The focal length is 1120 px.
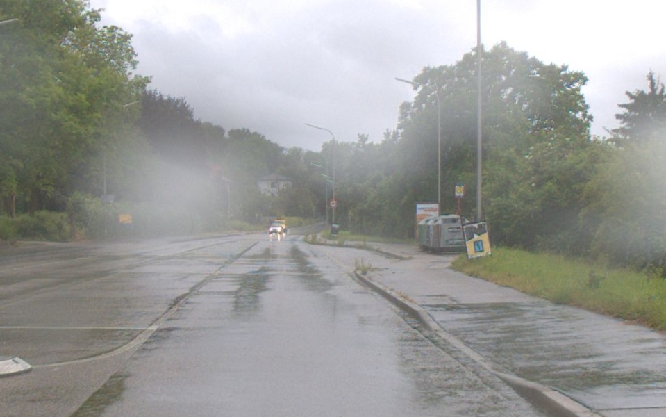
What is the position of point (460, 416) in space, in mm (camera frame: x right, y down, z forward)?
(976, 1515, 8591)

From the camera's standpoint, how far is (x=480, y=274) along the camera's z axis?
25491mm

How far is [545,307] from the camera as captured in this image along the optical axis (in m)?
16.7

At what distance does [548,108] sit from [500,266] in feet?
149

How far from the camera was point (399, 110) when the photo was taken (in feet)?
249

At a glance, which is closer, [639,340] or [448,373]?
[448,373]

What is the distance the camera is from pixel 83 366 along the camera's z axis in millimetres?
10836

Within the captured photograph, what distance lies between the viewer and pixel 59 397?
1066cm

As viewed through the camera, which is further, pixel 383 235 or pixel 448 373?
pixel 383 235

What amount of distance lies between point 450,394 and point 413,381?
0.62 m

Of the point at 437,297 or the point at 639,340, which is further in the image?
the point at 437,297

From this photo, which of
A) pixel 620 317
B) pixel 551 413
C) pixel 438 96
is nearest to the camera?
pixel 551 413

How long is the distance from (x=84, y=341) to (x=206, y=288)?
12.5 m

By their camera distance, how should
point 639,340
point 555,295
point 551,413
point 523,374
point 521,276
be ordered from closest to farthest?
1. point 551,413
2. point 523,374
3. point 639,340
4. point 555,295
5. point 521,276

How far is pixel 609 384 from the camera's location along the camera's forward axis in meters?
9.40

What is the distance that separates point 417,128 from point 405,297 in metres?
52.8

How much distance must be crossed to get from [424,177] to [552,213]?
1079 inches

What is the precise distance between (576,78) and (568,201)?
2785 cm

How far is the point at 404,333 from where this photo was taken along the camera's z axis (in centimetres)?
1490

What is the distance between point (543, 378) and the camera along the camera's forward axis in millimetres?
10163

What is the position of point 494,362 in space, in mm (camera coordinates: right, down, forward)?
(1691, 1535, 11790)

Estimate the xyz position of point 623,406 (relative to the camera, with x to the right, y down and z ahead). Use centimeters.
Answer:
(215, 140, 840)

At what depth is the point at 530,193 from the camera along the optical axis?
4548 centimetres
